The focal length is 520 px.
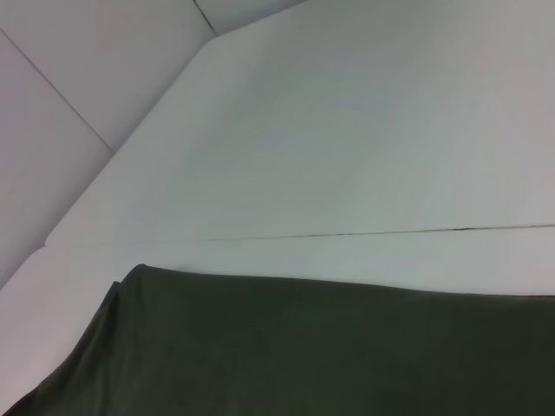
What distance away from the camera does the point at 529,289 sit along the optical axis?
346 millimetres

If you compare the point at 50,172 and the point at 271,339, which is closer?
the point at 271,339

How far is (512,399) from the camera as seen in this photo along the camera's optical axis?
300 mm

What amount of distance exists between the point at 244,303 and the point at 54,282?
381 millimetres

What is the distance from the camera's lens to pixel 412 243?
0.429 m

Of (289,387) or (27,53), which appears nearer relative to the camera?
(289,387)

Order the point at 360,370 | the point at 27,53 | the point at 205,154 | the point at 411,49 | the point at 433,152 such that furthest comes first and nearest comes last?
the point at 27,53, the point at 205,154, the point at 411,49, the point at 433,152, the point at 360,370

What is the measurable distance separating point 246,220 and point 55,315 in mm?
289

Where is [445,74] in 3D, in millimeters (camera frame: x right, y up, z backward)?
(179, 149, -582)

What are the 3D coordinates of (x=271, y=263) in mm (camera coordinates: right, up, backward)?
(-10, -51, -507)

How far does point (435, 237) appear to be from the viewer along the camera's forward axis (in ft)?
1.376

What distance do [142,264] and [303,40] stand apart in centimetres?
48.8

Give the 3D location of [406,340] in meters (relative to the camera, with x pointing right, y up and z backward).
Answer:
(0.086, -0.090, -0.365)

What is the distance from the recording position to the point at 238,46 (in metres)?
1.059

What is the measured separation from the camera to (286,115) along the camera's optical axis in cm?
72.0

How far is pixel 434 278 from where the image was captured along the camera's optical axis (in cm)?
39.1

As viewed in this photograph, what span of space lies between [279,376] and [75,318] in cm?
34.0

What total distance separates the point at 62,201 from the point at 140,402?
56.8 cm

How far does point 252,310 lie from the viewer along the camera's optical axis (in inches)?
18.53

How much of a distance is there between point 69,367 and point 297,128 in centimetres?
38.2

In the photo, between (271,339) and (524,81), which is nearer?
(271,339)

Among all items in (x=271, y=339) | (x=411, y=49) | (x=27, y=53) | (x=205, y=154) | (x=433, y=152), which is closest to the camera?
(x=271, y=339)

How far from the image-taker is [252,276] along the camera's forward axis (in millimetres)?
506
